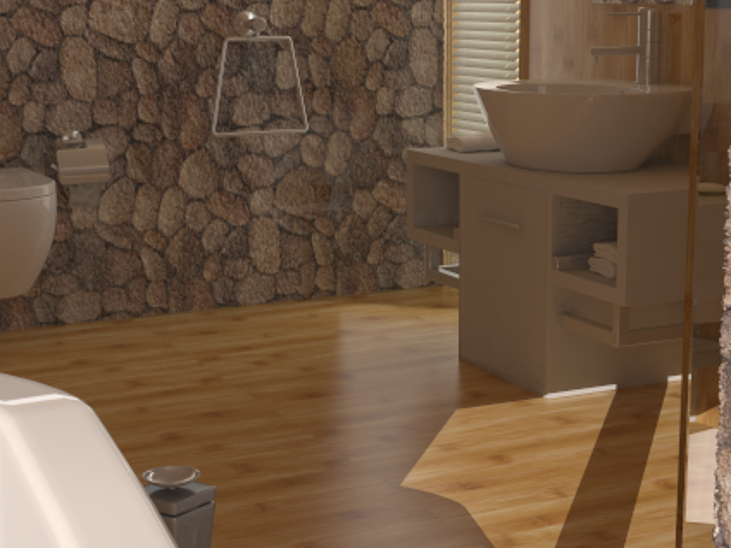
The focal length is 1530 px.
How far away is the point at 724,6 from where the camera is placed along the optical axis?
6.55ft

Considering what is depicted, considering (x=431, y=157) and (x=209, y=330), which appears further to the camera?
(x=209, y=330)

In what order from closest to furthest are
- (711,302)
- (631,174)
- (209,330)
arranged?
1. (711,302)
2. (631,174)
3. (209,330)

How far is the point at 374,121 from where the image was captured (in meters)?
5.19

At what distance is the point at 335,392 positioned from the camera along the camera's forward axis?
4022 mm

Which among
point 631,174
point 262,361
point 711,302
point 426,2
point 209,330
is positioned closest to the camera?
point 711,302

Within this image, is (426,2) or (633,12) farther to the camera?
(426,2)

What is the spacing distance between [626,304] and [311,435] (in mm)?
807

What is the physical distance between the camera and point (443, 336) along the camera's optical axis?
464cm

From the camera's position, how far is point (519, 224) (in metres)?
3.98

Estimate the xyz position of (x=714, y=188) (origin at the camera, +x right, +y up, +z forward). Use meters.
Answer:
(0.47, 0.11, 2.04)

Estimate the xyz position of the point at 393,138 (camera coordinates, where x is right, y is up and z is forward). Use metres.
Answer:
(0.10, 0.46, 5.23)

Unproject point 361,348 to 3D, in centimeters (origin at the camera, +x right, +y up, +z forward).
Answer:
(-1, -22, 450)

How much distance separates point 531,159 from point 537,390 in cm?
60

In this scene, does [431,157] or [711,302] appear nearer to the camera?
[711,302]

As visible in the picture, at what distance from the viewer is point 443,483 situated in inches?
129

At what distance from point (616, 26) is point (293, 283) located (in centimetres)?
144

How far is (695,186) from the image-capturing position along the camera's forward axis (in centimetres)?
208

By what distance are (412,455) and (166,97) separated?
1.86 metres

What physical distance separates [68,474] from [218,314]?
3.76 meters

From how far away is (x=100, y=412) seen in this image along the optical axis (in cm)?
385

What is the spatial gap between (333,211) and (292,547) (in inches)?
94.2

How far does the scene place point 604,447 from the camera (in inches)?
138
